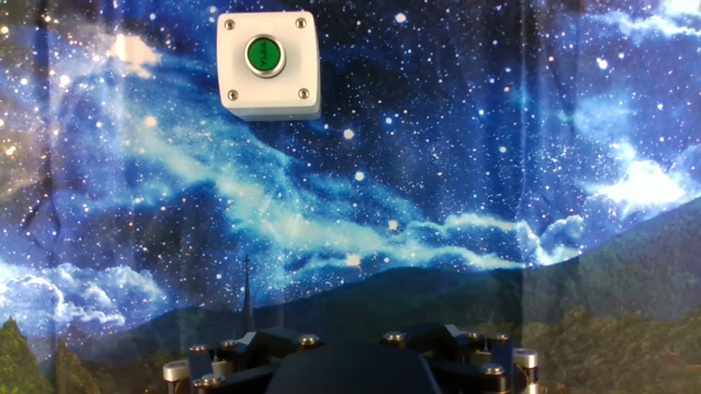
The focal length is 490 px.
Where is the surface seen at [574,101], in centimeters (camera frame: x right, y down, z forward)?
(19.5, -9.1, 44.1)

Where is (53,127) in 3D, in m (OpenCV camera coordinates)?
(-0.264, -0.067, 0.434)

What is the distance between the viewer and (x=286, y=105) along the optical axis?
370 mm

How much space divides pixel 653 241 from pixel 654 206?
3.1 cm

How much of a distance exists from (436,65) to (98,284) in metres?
0.356

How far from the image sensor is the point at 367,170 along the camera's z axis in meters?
0.440

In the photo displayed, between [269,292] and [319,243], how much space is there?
0.203 feet

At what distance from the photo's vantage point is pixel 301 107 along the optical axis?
37.5cm

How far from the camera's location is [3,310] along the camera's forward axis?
0.438m

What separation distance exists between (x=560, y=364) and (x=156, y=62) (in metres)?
0.447

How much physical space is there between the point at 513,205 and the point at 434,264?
0.088 metres

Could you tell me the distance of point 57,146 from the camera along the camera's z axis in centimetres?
43.5

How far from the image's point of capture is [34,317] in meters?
0.438

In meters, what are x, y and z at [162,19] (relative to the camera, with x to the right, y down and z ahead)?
(-0.168, -0.162, 0.434)

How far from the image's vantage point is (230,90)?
0.367 m

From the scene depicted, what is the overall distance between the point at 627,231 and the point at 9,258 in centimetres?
54.9

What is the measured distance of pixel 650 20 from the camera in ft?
1.445

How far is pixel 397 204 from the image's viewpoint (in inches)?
17.33
